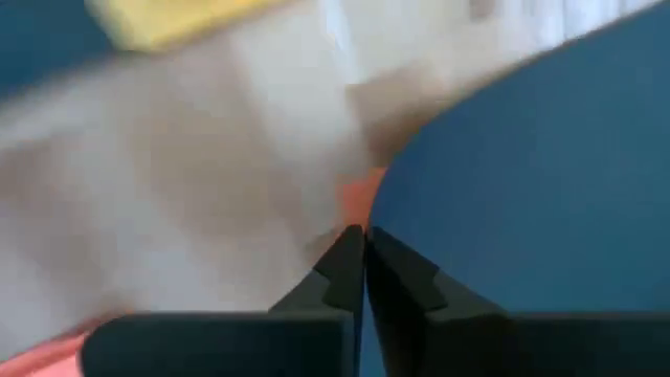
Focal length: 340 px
**camera to point (450, 141) distance pls
In inches, please. Digits only.**
6.5

**camera to point (476, 79) distance pls
In inches, please. Digits only.**
6.6

**camera to point (533, 97) distance pls
In inches, please. Digits only.**
7.0

